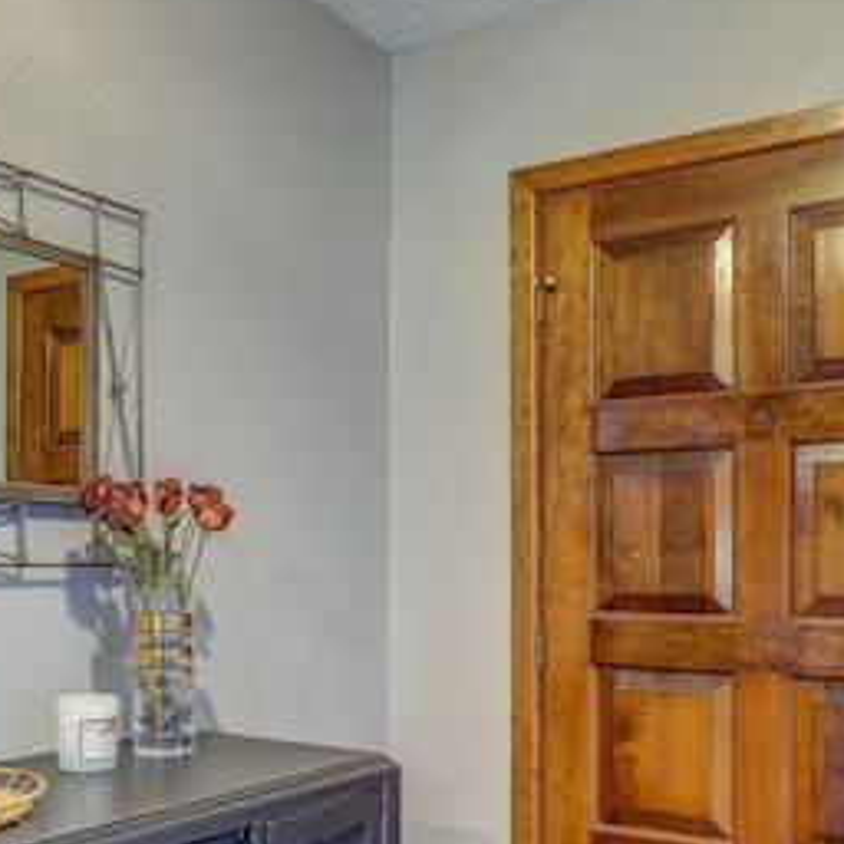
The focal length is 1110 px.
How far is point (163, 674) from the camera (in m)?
1.758
